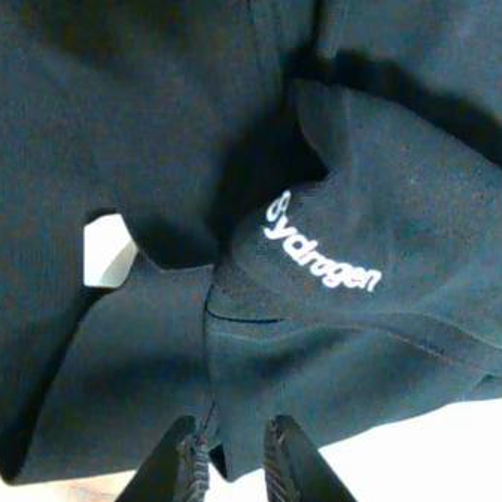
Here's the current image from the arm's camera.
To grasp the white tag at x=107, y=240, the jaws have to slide left.
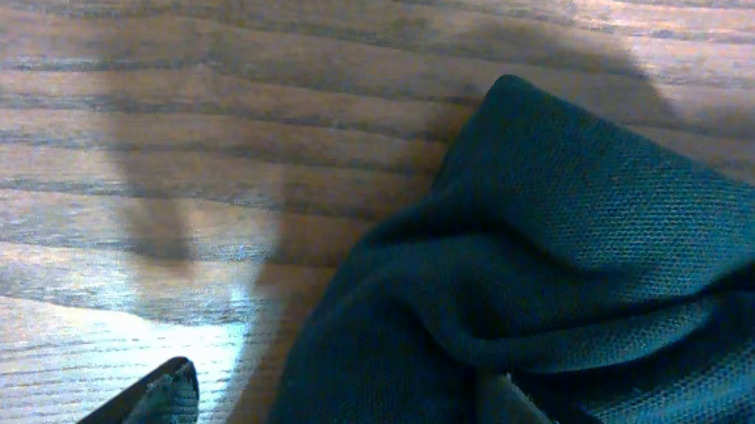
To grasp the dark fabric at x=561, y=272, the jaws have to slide right.
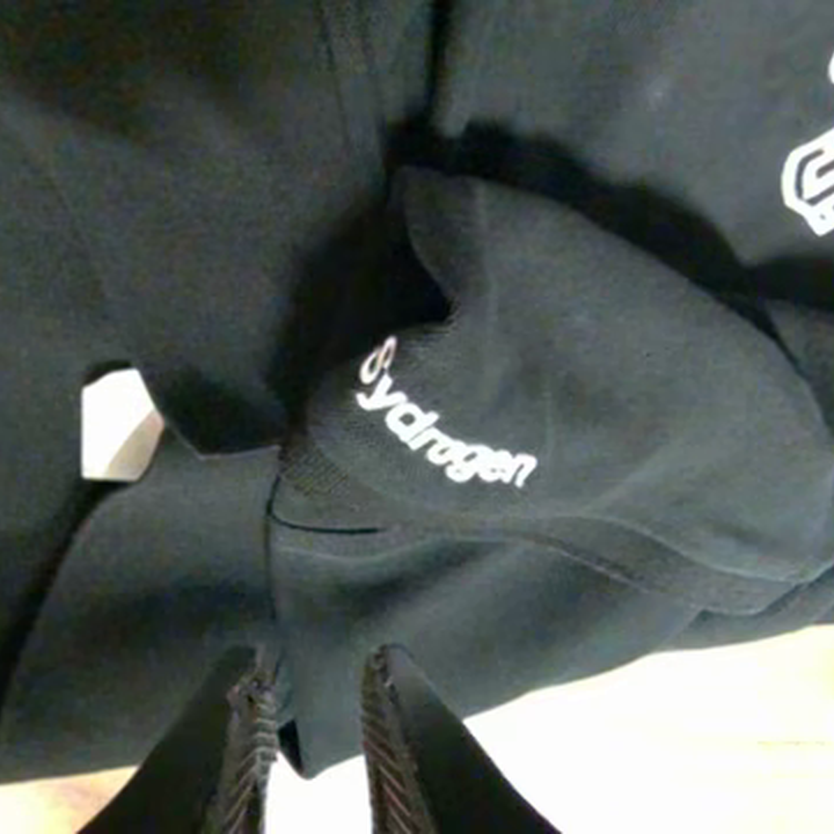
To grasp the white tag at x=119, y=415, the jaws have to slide left.
